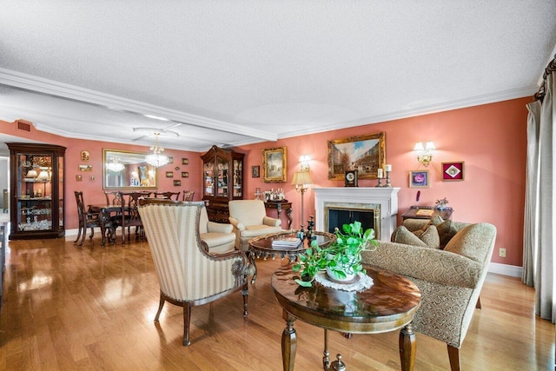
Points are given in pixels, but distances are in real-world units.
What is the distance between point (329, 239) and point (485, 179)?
2.45 metres

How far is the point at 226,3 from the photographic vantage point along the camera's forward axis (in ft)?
5.68

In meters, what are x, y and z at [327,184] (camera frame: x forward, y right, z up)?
(5.24, 1.03, 0.02)

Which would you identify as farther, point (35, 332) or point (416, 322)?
point (35, 332)

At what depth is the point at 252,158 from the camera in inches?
266

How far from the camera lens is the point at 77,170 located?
605 cm

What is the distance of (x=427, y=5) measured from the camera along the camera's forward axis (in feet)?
5.78

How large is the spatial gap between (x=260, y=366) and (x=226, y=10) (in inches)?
98.2

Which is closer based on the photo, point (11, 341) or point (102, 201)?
point (11, 341)

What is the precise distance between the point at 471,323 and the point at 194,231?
2.52 m

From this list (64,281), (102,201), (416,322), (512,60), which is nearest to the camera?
(416,322)

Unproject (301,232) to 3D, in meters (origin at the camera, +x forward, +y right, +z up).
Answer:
(2.98, 0.28, -0.56)

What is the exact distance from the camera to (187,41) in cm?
218

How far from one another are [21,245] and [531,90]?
8.81 m

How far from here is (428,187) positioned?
3969 millimetres

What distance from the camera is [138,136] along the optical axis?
20.3 feet

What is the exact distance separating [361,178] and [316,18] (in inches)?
130

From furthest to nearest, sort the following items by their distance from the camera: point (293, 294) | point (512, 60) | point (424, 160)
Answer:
point (424, 160), point (512, 60), point (293, 294)

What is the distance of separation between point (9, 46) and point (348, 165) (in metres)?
4.71

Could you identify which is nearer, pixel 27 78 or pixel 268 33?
pixel 268 33

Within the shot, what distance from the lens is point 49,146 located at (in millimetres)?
5531

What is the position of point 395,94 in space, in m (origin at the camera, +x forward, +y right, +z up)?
(3.43, 1.62, 1.26)

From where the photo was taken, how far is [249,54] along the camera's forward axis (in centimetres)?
240
